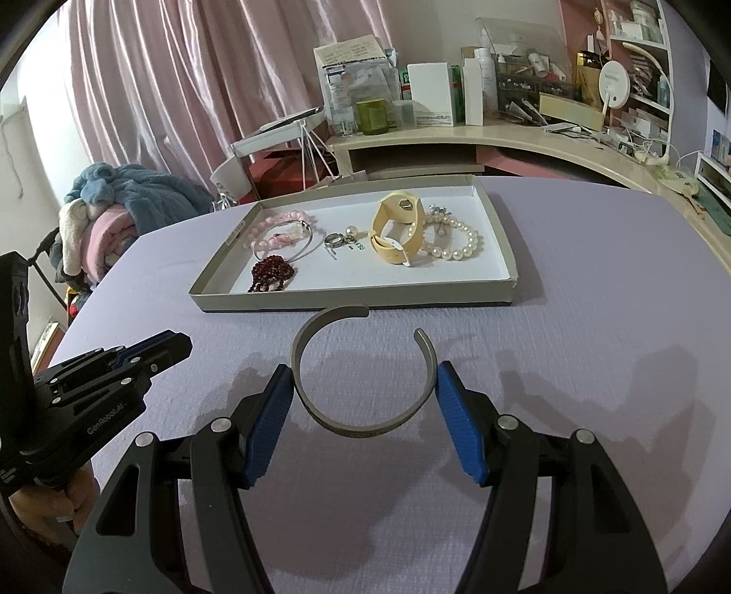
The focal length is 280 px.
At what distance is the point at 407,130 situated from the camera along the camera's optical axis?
2.102ft

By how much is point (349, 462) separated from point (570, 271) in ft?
0.785

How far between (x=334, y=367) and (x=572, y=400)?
165mm

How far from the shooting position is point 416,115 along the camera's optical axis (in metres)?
0.640

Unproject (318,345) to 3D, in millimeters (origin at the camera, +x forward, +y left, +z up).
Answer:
(209, 35, -36)

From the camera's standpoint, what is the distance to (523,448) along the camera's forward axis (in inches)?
2.41

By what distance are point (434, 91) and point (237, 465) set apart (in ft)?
2.641

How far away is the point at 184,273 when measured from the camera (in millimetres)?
339

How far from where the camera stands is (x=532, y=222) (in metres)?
0.265

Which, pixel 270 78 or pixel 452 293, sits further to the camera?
pixel 270 78

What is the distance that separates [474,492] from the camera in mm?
117

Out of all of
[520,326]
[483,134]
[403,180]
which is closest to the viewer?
[520,326]

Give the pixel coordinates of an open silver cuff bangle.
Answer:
(360, 422)

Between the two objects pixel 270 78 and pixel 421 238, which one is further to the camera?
pixel 270 78

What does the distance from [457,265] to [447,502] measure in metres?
0.187

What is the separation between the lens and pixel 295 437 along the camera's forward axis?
16.0cm

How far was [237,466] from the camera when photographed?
0.062 metres

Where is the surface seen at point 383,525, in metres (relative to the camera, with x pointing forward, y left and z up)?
(0.114, -0.010, -0.122)
